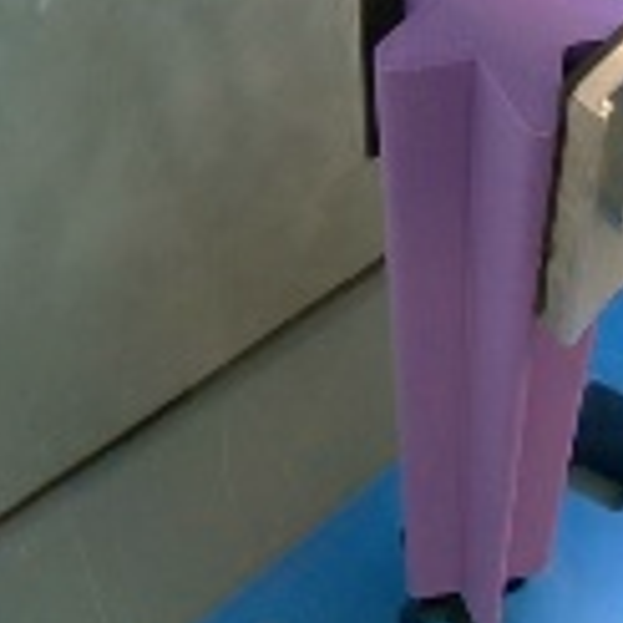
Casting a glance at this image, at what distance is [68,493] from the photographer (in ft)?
1.20

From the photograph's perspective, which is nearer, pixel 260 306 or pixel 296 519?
pixel 296 519

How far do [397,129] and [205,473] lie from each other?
0.823 feet

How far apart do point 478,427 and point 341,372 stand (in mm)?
214

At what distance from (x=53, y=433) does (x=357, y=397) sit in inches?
5.19

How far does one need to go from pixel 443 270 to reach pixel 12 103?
0.832ft

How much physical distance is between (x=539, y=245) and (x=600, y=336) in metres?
0.20

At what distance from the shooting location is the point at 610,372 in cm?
29.8

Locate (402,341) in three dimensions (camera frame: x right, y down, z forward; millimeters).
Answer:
(18, 5, 156)

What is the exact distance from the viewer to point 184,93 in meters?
0.36

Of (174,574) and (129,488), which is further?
(129,488)

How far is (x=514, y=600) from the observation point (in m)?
0.26

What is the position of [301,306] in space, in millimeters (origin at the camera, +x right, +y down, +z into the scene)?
(-4, -2, 387)

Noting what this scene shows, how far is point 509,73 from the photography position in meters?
0.12

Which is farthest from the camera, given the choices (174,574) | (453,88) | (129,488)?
(129,488)

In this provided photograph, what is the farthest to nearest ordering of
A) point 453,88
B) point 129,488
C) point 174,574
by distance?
1. point 129,488
2. point 174,574
3. point 453,88

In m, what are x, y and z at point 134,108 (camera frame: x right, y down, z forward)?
(-0.075, -0.065, 0.359)

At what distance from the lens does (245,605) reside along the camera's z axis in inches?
10.86

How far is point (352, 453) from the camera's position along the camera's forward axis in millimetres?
355

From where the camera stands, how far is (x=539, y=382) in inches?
6.25

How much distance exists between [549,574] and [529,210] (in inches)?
6.75

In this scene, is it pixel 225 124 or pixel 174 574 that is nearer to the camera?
pixel 174 574

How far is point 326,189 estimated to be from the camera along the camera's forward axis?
0.39 metres
